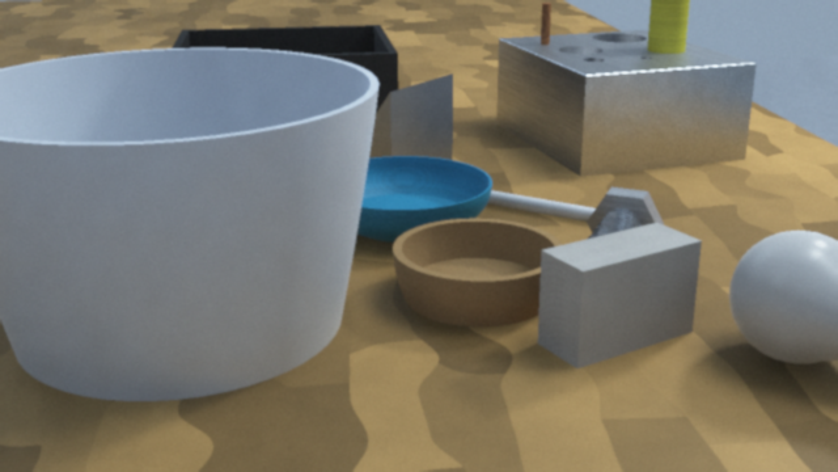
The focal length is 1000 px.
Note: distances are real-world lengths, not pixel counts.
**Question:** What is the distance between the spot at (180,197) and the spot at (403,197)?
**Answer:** Approx. 0.248 m.

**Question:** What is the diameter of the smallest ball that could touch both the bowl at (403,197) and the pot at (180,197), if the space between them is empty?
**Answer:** Approx. 0.029 m.

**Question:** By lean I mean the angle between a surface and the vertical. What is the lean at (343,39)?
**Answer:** Approx. 0 degrees.

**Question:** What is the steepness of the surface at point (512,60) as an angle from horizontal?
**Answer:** Approx. 90 degrees.

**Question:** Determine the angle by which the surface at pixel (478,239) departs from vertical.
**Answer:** Approx. 10 degrees.

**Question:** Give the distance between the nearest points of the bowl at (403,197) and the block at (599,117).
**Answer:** Approx. 0.092 m.

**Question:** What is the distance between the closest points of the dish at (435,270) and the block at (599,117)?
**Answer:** Approx. 0.155 m.

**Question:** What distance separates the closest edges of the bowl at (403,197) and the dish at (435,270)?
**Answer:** Approx. 0.013 m.

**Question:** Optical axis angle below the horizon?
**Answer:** Approx. 21 degrees.

